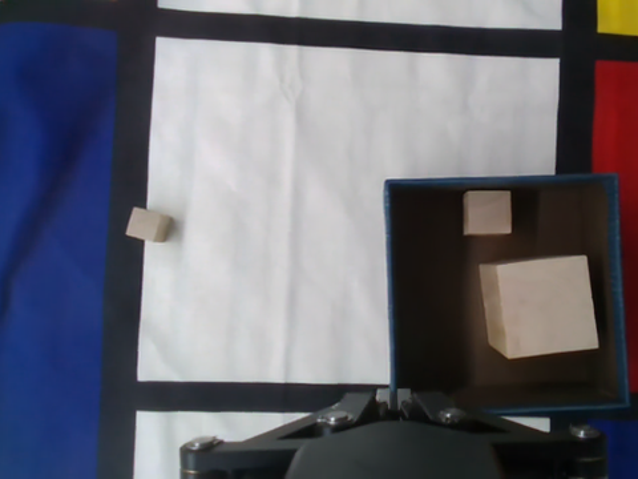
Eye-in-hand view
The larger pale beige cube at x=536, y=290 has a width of 7.1cm.
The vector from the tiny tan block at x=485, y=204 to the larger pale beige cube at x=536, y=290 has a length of 7.0cm.
